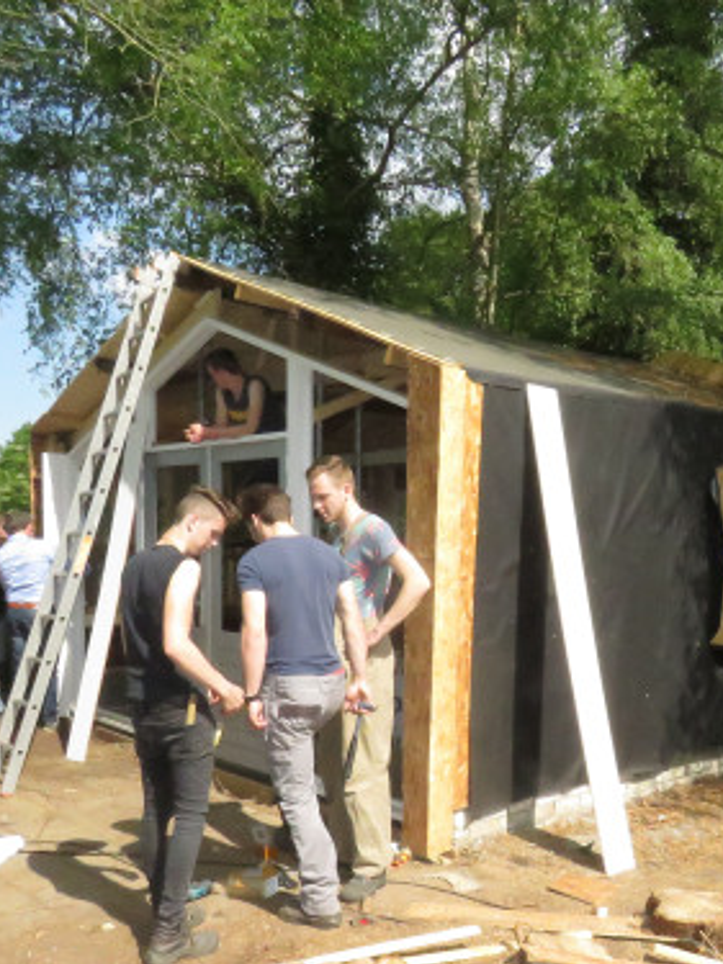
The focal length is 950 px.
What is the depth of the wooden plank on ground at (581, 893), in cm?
489.5
